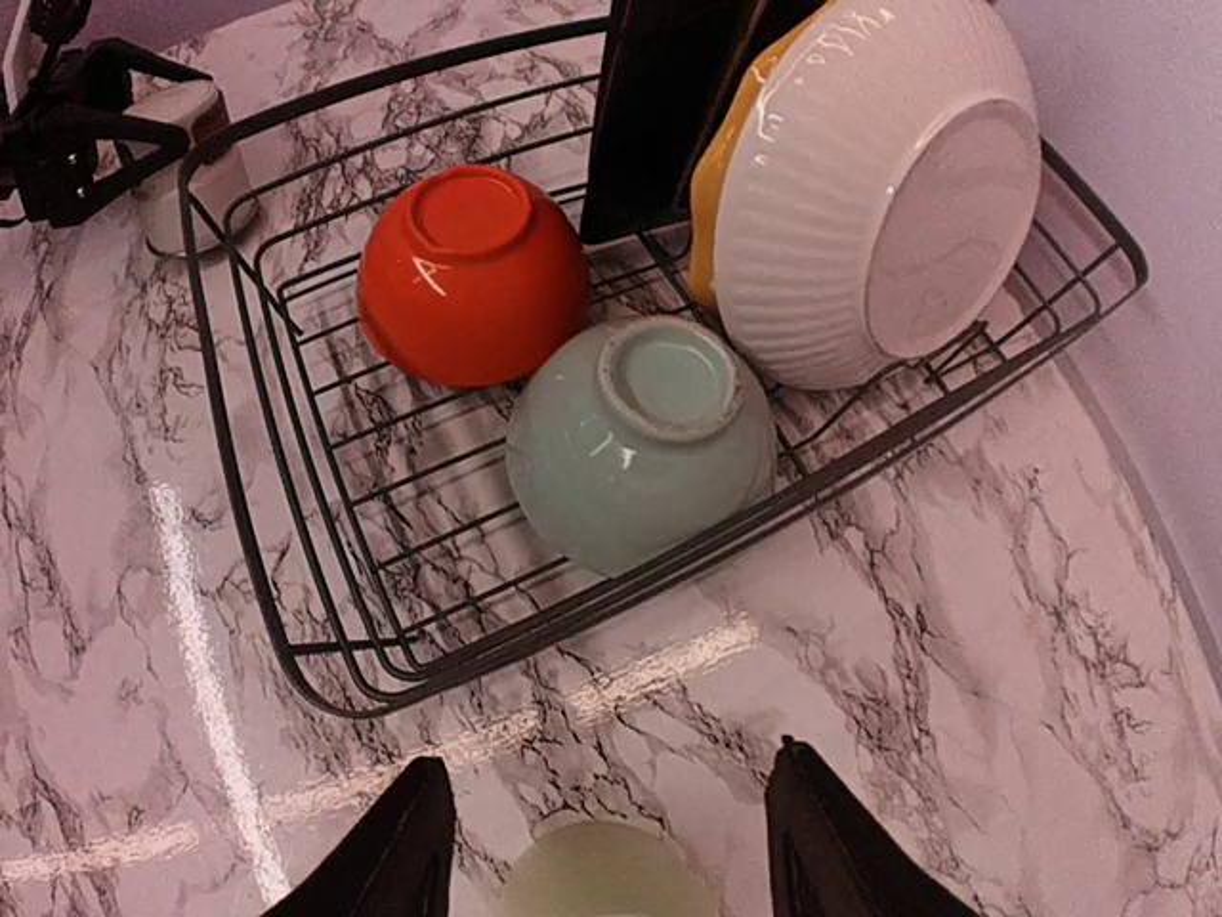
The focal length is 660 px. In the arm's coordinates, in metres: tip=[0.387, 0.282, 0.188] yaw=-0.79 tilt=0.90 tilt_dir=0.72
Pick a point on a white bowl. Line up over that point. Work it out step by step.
White bowl: pixel (881, 191)
Spot straight below the gripper: (570, 756)
Offset right in the picture ≈ 0.100 m
Offset up in the picture ≈ 0.172 m
Picture right, in the arm's axes = (cos(yaw), sin(yaw)) = (cos(-0.79), sin(-0.79)) = (0.704, -0.710)
Picture up, in the arm's axes = (-sin(yaw), cos(yaw)) = (0.710, 0.704)
Move = offset right · picture right + offset up · picture up = 0.100 · (0.704, -0.710) + 0.172 · (0.710, 0.704) = (0.193, 0.050) m
New position = tip + move = (0.387, 0.282) + (0.193, 0.050) = (0.580, 0.332) m
Length of the move = √(0.193² + 0.050²) = 0.199 m
Lined up already (within 0.02 m)? 0.199 ≥ 0.02, so no
